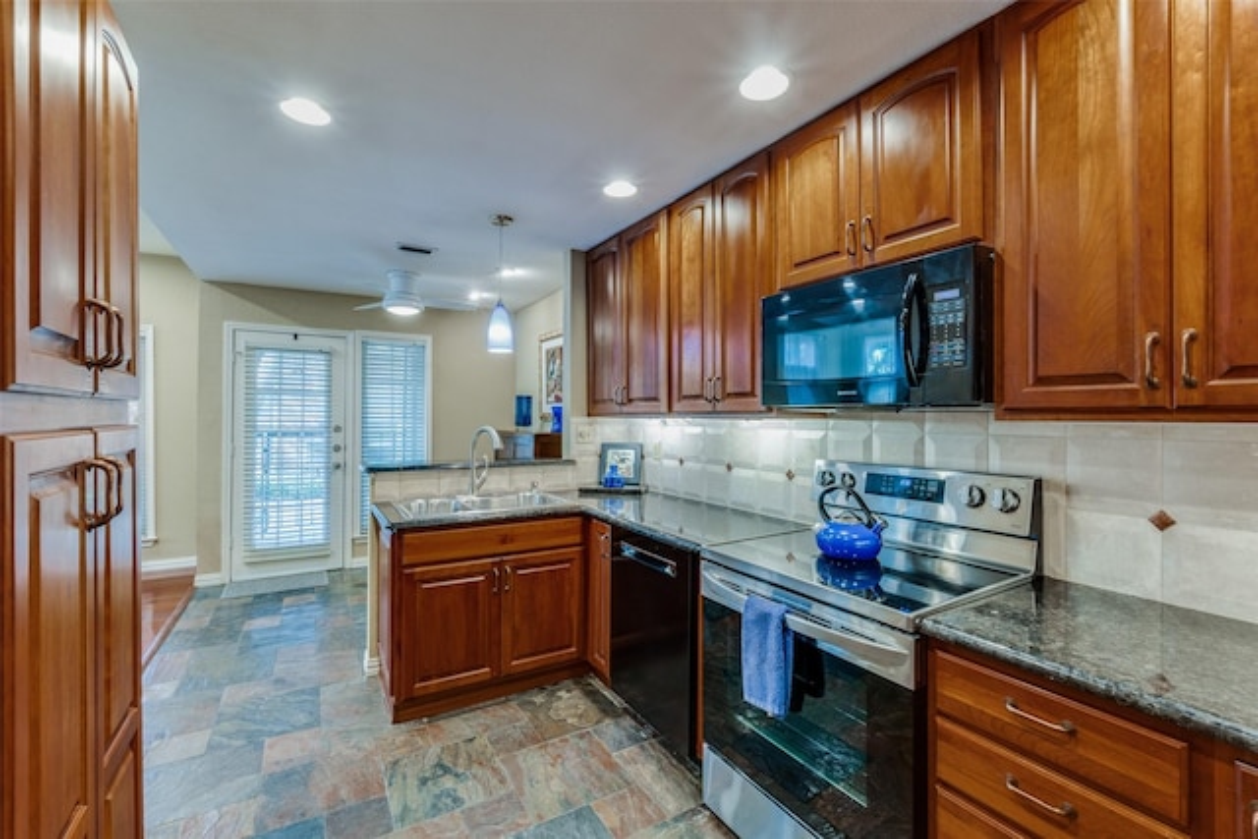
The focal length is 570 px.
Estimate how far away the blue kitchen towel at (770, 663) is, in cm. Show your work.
Edge pixels: (769, 599), (768, 715)
Physical size ≈ 33.7 cm
Size in the image = √((769 - 768)² + (715 - 599)²) = 116 px
Distance = focal length · physical size / size in the image = 570 · 33.7 / 116 = 165.6 cm
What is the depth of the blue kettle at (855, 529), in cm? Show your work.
Edge pixels: (848, 485), (848, 562)
Physical size ≈ 24.3 cm
Size in the image = 562 - 485 = 77 px
Distance = focal length · physical size / size in the image = 570 · 24.3 / 77 = 179.9 cm
